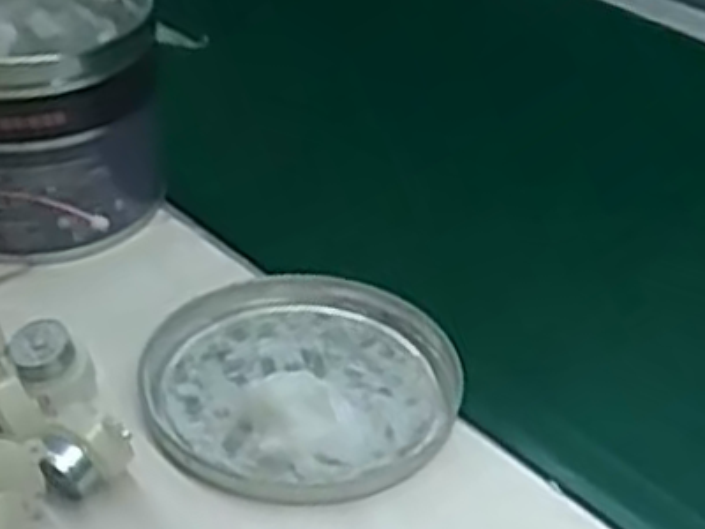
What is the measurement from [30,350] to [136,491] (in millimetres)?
71

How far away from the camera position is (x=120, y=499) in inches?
17.38

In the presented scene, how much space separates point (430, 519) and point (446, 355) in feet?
0.31

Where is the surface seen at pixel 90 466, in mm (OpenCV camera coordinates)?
(-96, 74, 429)

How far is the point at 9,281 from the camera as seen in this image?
1.766 ft

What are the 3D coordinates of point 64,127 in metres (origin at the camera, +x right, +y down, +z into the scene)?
(-0.126, -0.059, 0.525)

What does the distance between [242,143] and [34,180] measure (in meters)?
1.01

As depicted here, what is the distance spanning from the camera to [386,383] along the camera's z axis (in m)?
0.50

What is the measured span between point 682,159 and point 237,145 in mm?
637

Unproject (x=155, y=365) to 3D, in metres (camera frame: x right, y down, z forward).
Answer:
(-0.082, 0.042, 0.492)

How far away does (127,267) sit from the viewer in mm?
564

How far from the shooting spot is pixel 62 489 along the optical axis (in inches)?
16.94

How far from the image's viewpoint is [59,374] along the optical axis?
0.47 meters

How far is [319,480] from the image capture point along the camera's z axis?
447 mm

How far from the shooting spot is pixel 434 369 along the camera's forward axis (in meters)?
0.51

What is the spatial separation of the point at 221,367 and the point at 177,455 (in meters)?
0.06

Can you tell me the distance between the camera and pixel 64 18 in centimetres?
61.5

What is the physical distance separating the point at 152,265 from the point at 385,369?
131mm
